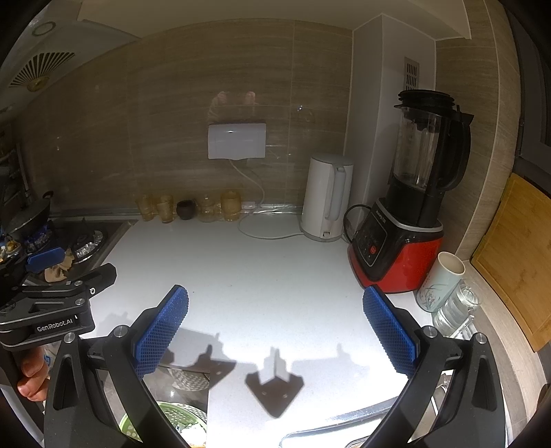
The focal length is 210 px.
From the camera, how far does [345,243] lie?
2.137 ft

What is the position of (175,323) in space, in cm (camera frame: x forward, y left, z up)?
(9.3, 5.2, -5.0)

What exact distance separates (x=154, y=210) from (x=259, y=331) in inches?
24.45

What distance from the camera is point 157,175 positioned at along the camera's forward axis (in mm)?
696

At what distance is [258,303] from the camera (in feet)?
1.469

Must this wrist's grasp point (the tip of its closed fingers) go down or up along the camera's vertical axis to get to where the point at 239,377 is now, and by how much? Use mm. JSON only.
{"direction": "down", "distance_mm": 224}

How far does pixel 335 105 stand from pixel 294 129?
16.9 centimetres

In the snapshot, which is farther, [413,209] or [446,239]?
[446,239]

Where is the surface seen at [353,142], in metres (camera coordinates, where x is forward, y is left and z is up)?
(0.619, -0.254, 0.271)

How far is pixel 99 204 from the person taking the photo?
72.5cm

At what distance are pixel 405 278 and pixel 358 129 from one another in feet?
1.476

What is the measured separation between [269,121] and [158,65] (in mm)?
456

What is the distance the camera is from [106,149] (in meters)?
0.609

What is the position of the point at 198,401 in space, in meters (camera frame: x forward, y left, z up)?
(0.247, 0.127, -0.293)

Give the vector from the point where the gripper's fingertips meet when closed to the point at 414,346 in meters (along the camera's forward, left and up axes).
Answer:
(-0.072, -0.051, -0.008)

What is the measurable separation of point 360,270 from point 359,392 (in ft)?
1.003

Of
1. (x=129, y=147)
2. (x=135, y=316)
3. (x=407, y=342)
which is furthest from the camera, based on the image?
(x=129, y=147)

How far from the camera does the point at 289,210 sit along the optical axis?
2.628ft

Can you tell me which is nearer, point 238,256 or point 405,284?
point 405,284

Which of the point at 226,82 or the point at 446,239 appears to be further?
the point at 226,82

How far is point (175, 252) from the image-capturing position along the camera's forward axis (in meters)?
0.576

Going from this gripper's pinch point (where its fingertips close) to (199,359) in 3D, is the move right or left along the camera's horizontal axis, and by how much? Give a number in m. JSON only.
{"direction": "left", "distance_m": 0.140}

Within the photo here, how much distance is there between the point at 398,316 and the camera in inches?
2.98

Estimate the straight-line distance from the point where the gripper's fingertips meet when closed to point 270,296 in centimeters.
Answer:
35.7

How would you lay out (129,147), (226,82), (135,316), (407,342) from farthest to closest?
(129,147) → (226,82) → (135,316) → (407,342)

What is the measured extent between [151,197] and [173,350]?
0.599 metres

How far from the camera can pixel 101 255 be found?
0.514 m
